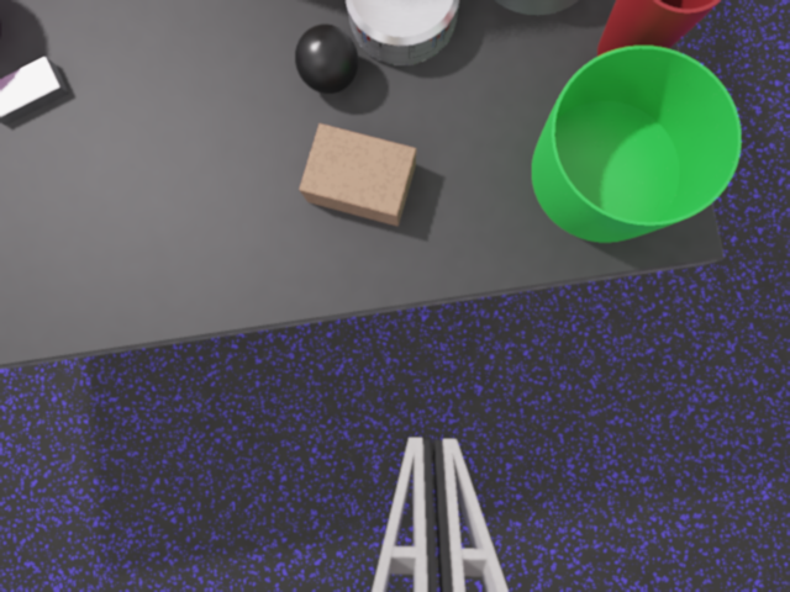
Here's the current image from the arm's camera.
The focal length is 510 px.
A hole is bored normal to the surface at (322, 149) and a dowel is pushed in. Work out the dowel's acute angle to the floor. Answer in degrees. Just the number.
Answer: 90
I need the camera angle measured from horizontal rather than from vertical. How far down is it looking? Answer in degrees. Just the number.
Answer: 84
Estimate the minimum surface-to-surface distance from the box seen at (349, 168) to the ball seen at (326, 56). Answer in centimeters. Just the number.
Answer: 2.9
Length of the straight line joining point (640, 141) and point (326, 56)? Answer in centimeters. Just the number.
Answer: 24.1
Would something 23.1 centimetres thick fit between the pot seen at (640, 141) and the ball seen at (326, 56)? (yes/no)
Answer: No
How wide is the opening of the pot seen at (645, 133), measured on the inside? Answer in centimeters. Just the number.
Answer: 11.4
